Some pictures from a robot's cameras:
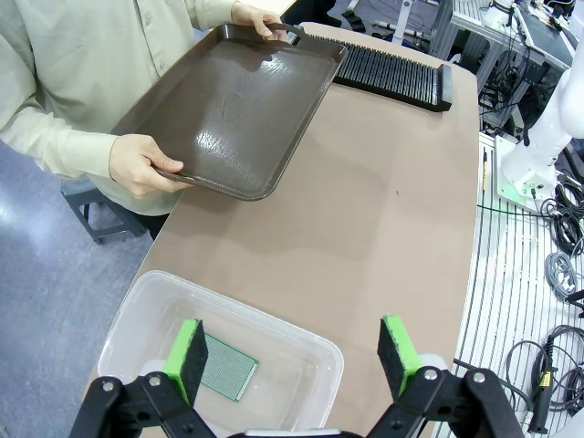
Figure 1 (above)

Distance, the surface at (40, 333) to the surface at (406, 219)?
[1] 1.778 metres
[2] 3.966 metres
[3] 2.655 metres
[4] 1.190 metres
1
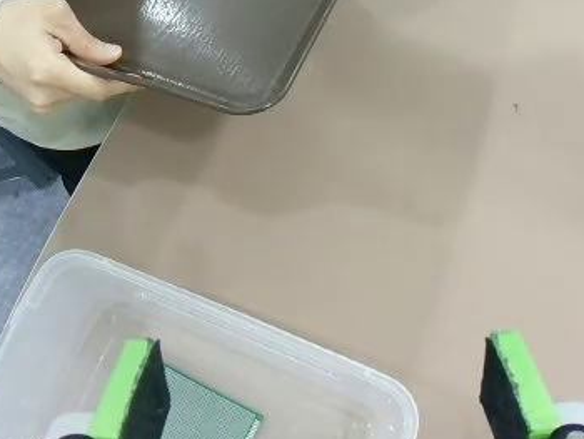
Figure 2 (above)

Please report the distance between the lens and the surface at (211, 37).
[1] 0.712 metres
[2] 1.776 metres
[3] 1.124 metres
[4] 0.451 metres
4
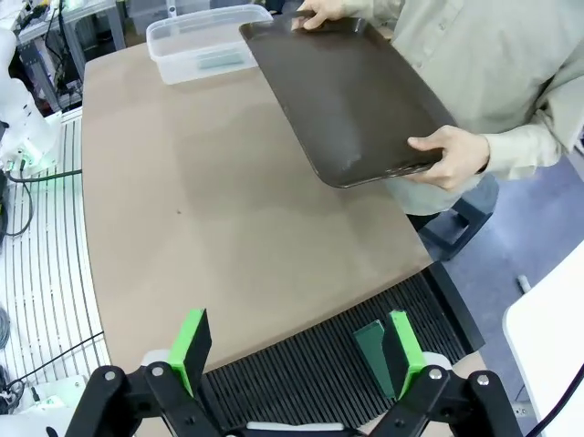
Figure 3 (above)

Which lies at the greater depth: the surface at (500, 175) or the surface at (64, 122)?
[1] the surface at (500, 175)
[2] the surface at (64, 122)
2
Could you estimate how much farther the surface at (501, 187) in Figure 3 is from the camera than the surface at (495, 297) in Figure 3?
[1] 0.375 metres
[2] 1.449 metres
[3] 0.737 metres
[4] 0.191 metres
1
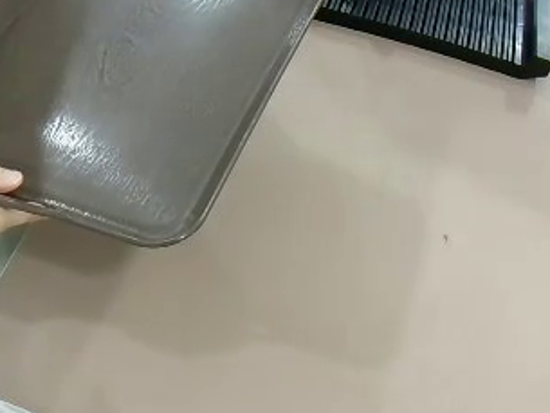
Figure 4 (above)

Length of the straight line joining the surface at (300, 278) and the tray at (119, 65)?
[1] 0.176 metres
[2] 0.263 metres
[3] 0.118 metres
2
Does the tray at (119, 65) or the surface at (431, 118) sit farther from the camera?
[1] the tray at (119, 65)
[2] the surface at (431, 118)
2
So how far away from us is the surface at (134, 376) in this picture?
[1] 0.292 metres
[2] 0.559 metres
2
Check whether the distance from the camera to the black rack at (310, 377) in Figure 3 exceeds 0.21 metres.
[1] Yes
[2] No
1
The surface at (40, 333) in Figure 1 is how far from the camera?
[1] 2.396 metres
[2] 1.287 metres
2
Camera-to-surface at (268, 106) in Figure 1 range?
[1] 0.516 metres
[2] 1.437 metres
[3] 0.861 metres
1
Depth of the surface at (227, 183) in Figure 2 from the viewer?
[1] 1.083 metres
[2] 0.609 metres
2
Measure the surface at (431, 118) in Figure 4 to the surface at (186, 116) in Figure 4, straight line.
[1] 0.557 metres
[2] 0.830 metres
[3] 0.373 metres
3
